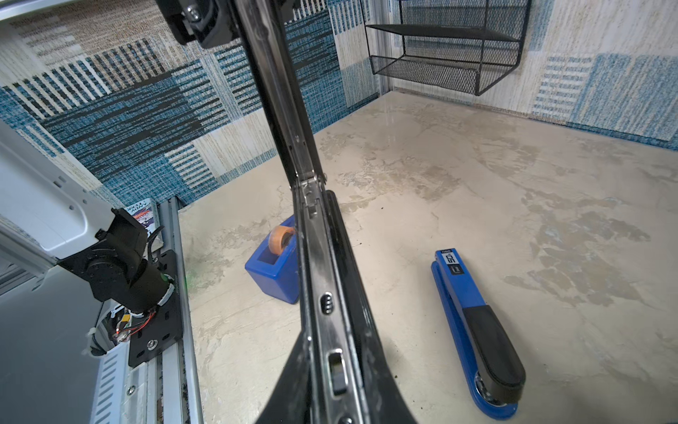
**Question:** camera to the surface at x=536, y=325 longer than camera to the surface at x=481, y=365? Yes or no?
**Answer:** Yes

**Question:** How much distance lies between the surface at x=543, y=82 and the surface at x=534, y=368, point to point?
**Answer:** About 50.5 cm

**Question:** Is the surface at x=220, y=190 nearer than 35 cm to the camera or not? Yes or no?
**Answer:** No

**Question:** Report the depth value at the surface at x=154, y=152.
**Answer:** About 57.9 cm

**Question:** Along the viewing direction, how far away is the surface at x=514, y=173?
**Answer:** About 39.8 cm

**Question:** Say the depth of the surface at x=534, y=368.
**Answer:** About 22.6 cm

**Question:** Tell me the distance from the viewpoint to the surface at x=543, y=82.
**Answer:** About 47.6 cm

